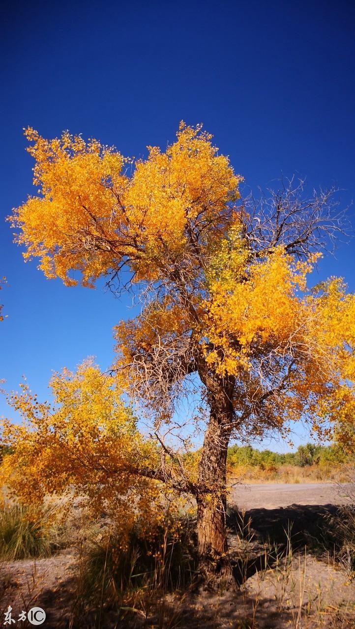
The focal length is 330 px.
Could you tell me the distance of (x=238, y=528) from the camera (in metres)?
9.84

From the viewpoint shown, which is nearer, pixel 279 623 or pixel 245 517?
pixel 279 623

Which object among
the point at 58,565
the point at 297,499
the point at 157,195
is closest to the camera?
the point at 58,565

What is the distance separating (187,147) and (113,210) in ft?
11.1

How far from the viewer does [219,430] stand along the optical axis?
7.15 meters

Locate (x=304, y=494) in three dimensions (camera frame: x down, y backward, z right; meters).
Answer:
(7.34, -13.55, 5.15)

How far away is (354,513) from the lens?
8.52 metres

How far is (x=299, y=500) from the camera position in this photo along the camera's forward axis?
12.5m

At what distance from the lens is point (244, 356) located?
7.04m

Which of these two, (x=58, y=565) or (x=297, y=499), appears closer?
(x=58, y=565)

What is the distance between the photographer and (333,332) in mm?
7887

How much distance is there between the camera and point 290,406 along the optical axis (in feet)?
24.5

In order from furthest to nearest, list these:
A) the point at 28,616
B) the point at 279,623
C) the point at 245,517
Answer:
the point at 245,517 → the point at 279,623 → the point at 28,616

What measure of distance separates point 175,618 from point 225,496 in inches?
94.9

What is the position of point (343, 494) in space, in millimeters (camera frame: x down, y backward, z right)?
(5691, -10508, 5241)

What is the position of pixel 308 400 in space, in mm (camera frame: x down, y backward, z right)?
(1995, -7738, 3047)

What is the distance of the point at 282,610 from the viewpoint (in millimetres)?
5668

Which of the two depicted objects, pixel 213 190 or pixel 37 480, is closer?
pixel 37 480

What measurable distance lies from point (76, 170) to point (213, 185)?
12.6 ft

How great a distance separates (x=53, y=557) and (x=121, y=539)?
2447mm

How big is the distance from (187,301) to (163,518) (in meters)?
4.57

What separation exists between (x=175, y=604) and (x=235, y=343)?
4.96 m

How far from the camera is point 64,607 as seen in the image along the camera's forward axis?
16.4ft
